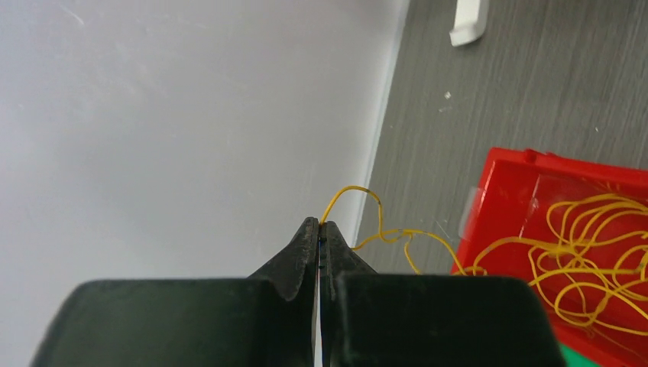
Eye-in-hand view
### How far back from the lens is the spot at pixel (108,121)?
13.4 in

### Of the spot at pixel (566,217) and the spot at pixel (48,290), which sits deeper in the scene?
The spot at pixel (48,290)

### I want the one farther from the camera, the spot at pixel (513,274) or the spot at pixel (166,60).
The spot at pixel (166,60)

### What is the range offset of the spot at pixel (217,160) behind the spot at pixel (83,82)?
3.2 in

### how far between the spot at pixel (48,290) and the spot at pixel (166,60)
10.8 in

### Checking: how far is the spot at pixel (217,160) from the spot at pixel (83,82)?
6.0 in

